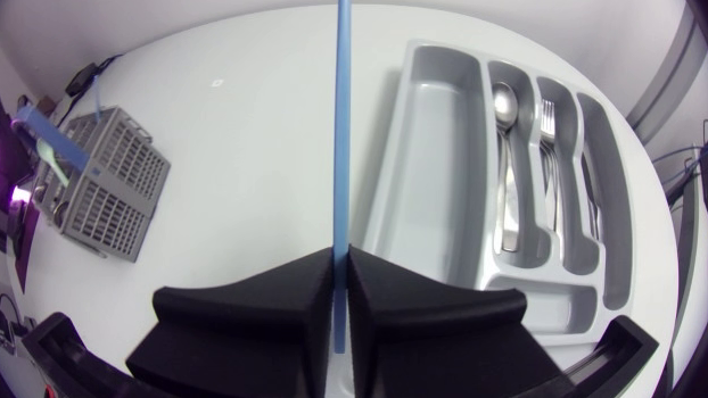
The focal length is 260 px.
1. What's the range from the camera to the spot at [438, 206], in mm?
Its depth is about 228 mm.
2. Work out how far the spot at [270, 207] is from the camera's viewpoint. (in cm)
Approximately 24.2 cm.
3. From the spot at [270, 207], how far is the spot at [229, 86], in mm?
About 223 mm.
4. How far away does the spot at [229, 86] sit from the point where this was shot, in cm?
It's 33.0 cm away.
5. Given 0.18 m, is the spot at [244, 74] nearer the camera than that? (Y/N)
N
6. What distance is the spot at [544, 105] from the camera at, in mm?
The depth is 241 mm.
